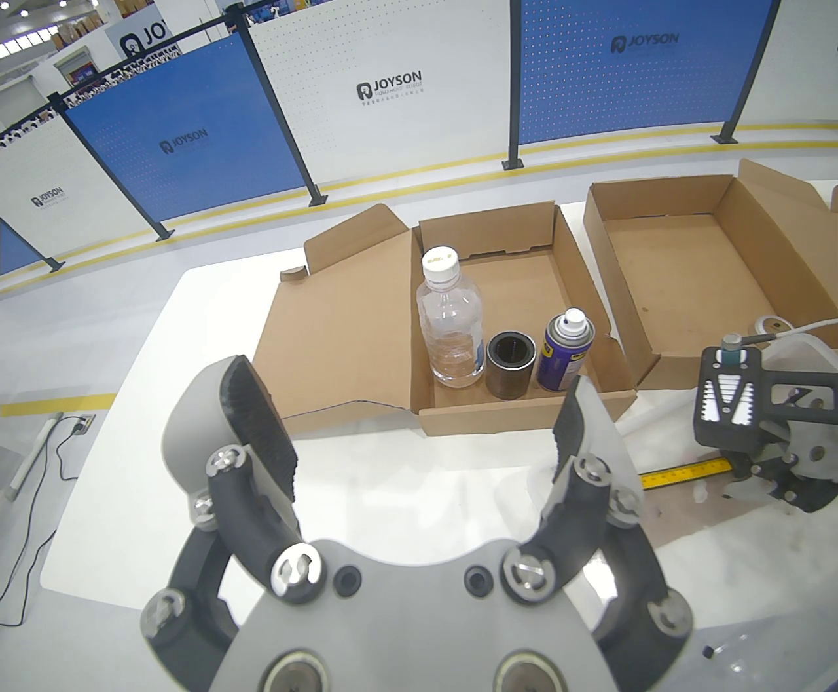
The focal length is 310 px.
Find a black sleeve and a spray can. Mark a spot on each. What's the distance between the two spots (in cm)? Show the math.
Black sleeve: at (511, 354), depth ≈ 34.0 cm
Spray can: at (564, 350), depth ≈ 29.5 cm
Offset in the image plane ≈ 3.6 cm
Depth offset = 34.0 − 29.5 = 4.5 cm
Straight-line distance = √(offset in the image plane² + depth offset²) = √(3.6² + 4.5²) = 5.8 cm
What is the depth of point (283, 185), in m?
2.37
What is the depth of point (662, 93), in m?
1.79
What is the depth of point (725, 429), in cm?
18.2
